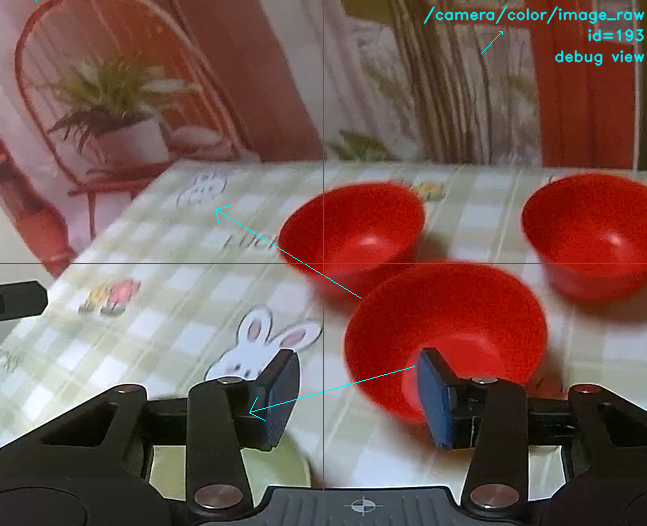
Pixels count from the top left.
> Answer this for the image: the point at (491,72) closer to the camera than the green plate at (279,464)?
No.
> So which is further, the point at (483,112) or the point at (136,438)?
The point at (483,112), I'd say.
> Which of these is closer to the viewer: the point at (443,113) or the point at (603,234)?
The point at (603,234).
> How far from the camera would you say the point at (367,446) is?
27.2cm or so.
